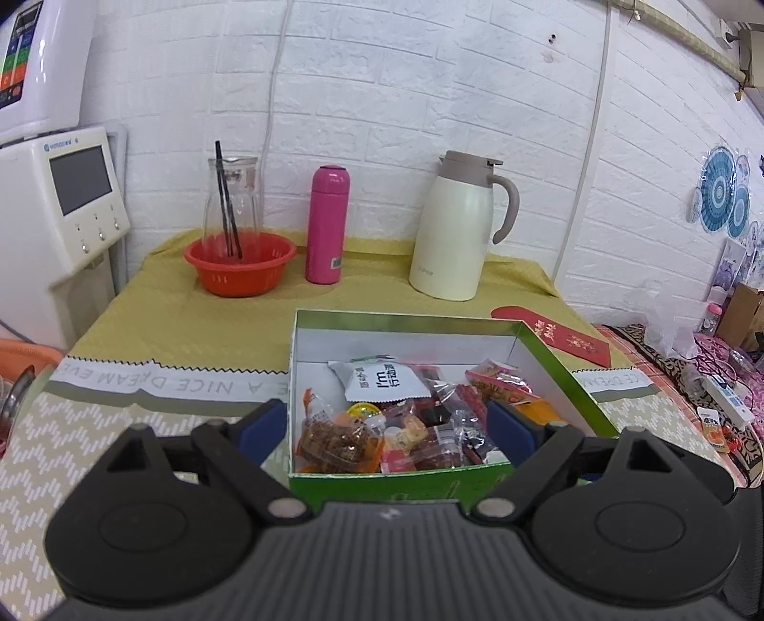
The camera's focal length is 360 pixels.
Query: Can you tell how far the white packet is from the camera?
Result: About 0.330 m from the camera.
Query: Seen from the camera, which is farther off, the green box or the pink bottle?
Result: Farther: the pink bottle
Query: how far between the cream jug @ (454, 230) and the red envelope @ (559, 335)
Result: approx 0.257 m
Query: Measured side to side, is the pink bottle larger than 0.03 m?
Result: Yep
